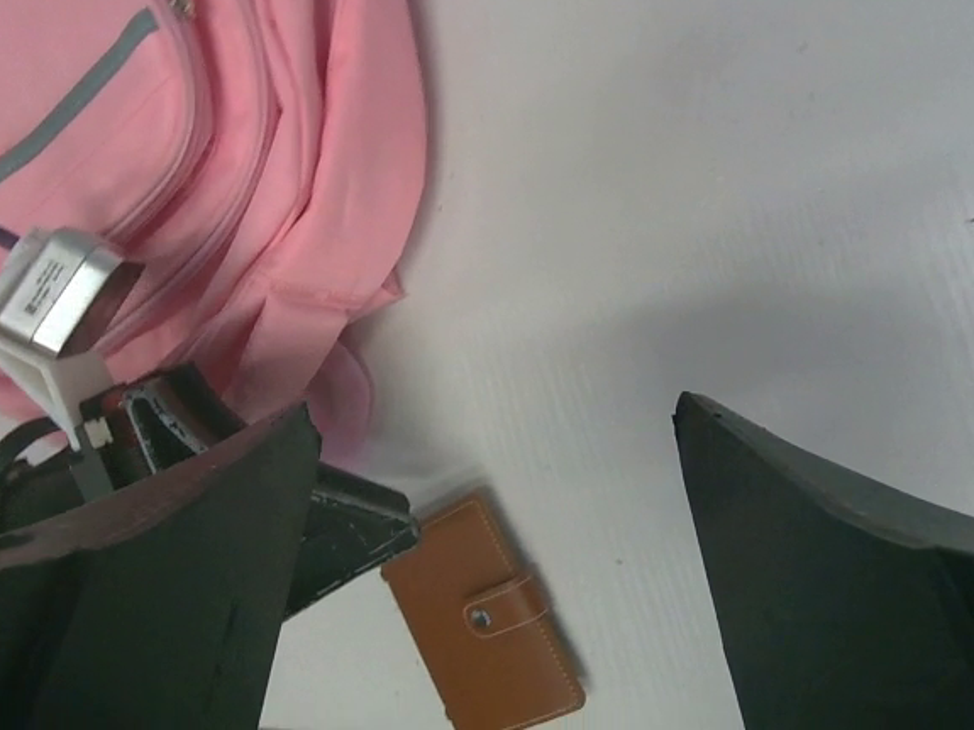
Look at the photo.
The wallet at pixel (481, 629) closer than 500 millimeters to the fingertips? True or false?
True.
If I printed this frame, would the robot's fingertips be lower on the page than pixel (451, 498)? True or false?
False.
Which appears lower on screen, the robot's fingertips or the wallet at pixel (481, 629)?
The wallet at pixel (481, 629).
